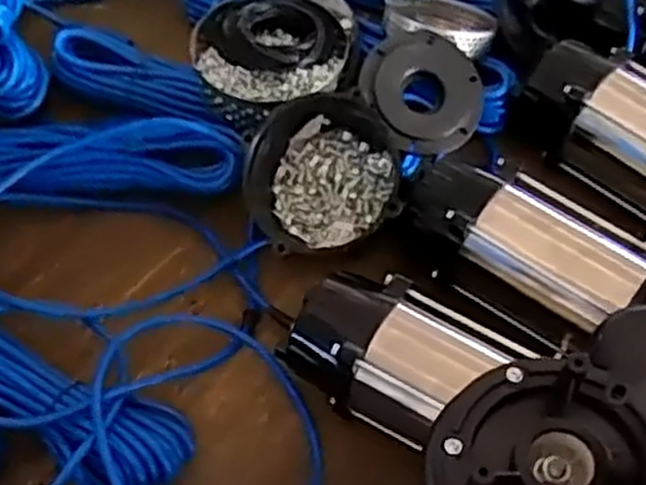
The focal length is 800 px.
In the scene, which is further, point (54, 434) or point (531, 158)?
point (531, 158)

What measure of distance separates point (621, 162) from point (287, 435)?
0.378 metres

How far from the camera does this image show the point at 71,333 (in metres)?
0.659

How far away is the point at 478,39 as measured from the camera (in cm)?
73.1

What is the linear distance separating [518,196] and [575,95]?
0.125 metres

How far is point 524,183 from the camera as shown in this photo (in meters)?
0.644

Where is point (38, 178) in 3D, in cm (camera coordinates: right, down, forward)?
(-24.5, -5.1, 72.5)

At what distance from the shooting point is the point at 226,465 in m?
0.618

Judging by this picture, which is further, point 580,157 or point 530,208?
point 580,157

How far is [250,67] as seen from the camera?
0.728 meters

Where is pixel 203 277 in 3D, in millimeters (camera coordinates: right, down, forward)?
(-99, 31, 679)

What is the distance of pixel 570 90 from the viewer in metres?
0.696

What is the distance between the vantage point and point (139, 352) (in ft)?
2.168

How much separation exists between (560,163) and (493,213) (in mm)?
155

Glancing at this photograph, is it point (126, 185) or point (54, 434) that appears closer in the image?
point (54, 434)

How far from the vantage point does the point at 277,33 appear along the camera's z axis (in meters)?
0.780

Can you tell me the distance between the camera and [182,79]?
2.548ft

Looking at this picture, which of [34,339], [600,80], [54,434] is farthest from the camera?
[600,80]

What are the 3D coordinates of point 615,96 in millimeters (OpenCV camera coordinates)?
(256, -125, 705)

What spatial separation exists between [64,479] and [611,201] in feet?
1.714

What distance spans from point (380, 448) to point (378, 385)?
6.0 centimetres

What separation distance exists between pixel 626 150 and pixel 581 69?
81mm

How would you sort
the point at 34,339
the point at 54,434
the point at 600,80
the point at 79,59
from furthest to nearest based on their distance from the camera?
the point at 79,59, the point at 600,80, the point at 34,339, the point at 54,434
